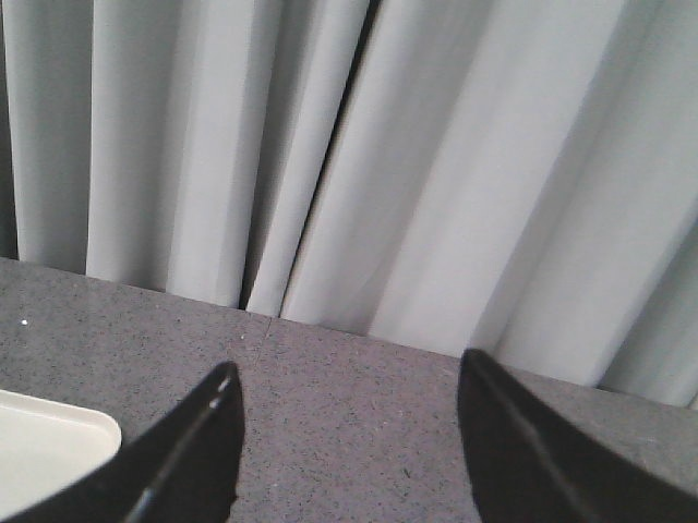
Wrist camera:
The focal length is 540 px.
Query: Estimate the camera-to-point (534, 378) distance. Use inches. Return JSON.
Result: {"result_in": 26.4}
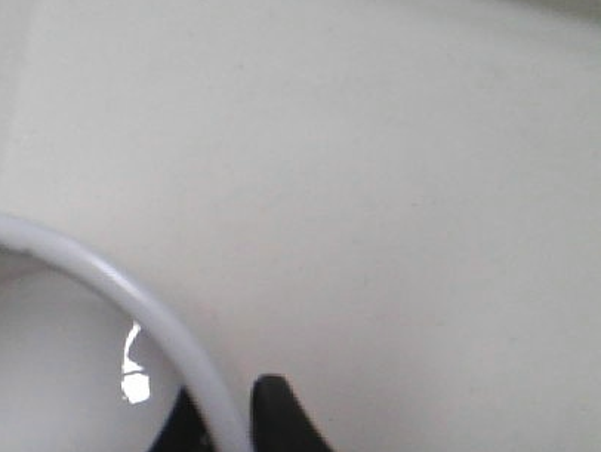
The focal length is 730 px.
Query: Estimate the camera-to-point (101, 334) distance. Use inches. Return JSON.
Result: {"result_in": 6.4}
